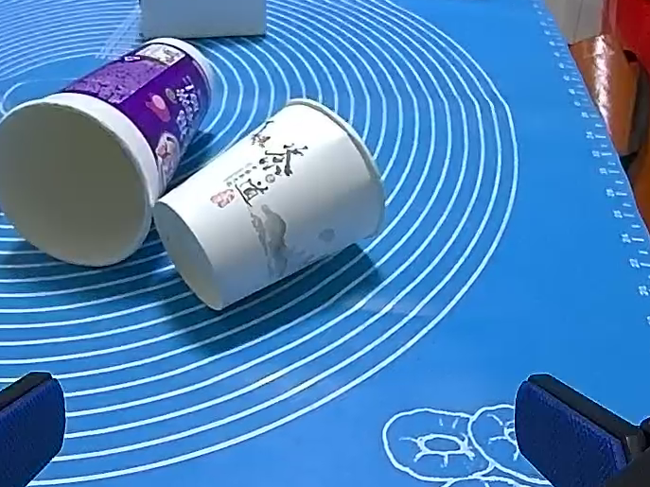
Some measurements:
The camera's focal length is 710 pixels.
Question: Check whether the width of the white ink-painted paper cup at [294, 190] is under 30mm. (Y/N)
Answer: N

Question: Tell me the distance from the viewpoint to the purple-printed paper cup at [79, 161].
Answer: Approximately 281mm

Question: How long would the white ink-painted paper cup at [294, 190] be if I held it up to a ruler?
Answer: Approximately 90mm

